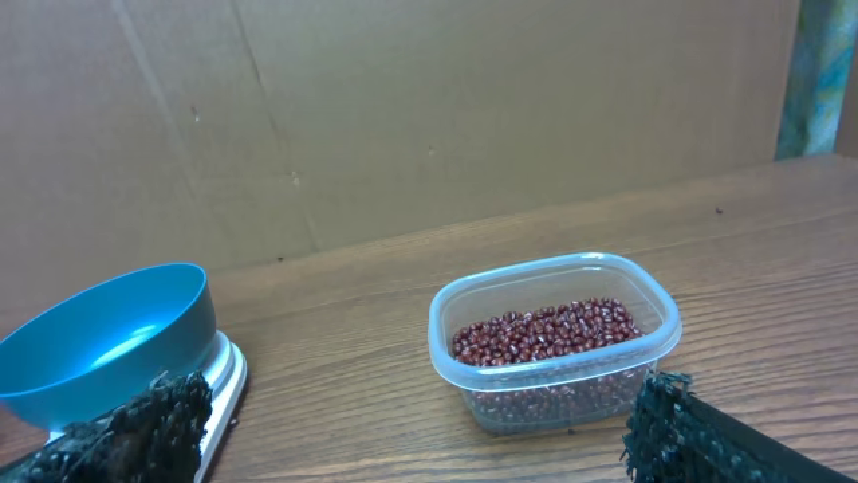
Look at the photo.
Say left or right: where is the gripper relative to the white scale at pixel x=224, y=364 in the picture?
right
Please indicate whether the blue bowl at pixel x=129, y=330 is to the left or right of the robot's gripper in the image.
left
